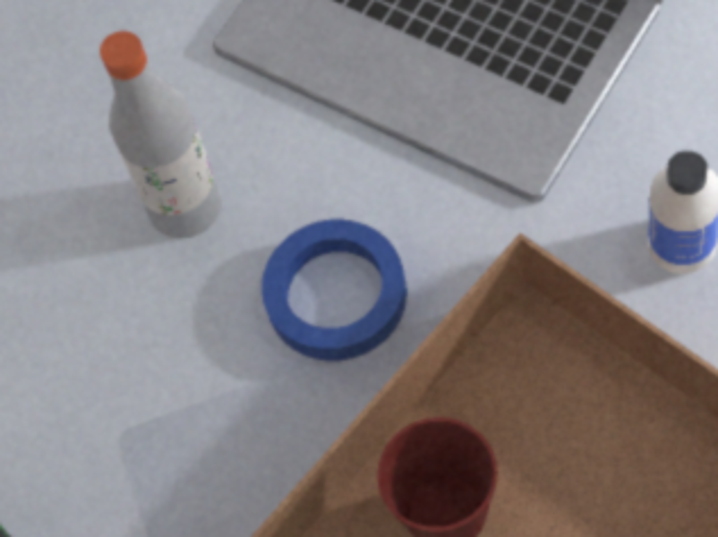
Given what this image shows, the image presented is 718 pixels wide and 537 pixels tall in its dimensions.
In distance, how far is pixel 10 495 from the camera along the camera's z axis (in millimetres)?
1512

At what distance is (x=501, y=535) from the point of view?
145.0 cm

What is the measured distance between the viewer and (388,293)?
1523 mm

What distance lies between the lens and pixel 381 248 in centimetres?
154.1

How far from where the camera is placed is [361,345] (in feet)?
4.97

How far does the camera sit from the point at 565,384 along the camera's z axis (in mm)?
1497
